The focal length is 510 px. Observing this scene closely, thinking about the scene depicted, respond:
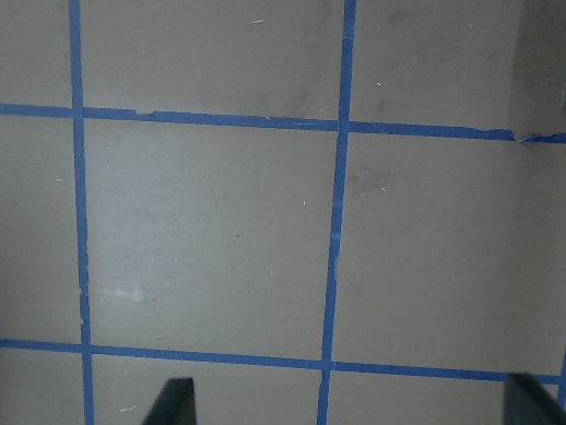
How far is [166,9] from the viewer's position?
17.61 inches

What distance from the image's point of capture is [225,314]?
19.98 inches

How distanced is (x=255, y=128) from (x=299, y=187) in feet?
0.223

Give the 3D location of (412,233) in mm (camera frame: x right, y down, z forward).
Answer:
(122, 20, 472)

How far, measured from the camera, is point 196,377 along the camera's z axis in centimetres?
52.6

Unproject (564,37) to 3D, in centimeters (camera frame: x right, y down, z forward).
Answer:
(24.1, -15.0, 42.1)

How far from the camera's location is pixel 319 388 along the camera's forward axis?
517mm

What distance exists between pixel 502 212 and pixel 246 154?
24.2cm

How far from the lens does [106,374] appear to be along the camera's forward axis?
0.535 meters

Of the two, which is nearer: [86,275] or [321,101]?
[321,101]

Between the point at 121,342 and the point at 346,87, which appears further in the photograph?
the point at 121,342

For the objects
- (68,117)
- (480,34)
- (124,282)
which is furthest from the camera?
(124,282)

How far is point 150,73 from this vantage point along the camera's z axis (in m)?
0.461

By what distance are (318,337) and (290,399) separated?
7.5cm

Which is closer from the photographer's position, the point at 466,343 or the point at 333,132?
the point at 333,132

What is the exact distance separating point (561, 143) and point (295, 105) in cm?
24.0

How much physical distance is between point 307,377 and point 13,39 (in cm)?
42.2

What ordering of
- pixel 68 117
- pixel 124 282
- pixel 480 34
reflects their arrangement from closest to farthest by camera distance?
pixel 480 34, pixel 68 117, pixel 124 282

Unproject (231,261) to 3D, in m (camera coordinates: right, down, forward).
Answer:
(-0.050, 0.047, 0.495)

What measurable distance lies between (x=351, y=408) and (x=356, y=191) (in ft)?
0.738

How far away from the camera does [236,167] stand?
0.473 meters

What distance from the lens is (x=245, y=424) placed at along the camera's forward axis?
53.4 centimetres

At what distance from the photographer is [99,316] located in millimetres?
520
